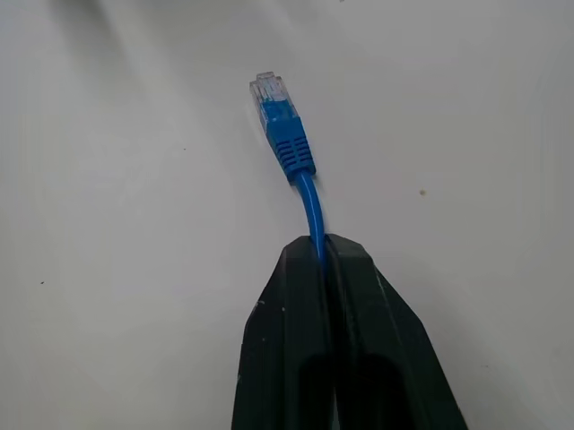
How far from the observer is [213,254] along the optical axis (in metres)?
0.107

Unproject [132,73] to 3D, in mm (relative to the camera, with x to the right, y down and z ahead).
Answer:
(-62, -58, 144)

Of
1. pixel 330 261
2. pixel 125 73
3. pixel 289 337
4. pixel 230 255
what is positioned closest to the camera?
pixel 289 337

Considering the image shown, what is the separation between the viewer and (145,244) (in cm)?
10.9

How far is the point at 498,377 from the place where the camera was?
92 mm

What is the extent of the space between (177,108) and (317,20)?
0.077m

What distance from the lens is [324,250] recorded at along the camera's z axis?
0.094 m

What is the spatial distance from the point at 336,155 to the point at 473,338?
0.231ft

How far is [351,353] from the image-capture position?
6.2 centimetres

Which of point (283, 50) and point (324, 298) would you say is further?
point (283, 50)

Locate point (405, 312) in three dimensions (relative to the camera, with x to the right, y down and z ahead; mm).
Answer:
(24, 19, 67)

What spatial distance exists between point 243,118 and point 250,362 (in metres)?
0.095

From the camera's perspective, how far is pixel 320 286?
0.072m

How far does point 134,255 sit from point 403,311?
79mm

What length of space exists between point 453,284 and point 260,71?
0.107 meters

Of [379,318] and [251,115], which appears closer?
[379,318]

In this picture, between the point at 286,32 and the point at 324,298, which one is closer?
the point at 324,298

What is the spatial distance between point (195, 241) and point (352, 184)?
0.179 ft

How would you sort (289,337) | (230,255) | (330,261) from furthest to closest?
(230,255) > (330,261) > (289,337)

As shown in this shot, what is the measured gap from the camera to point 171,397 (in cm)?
8.7

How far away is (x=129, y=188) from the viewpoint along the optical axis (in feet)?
0.389

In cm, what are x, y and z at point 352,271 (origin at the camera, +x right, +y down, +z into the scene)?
(1.5, 1.2, 7.4)

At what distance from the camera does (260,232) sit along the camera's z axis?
4.36 inches
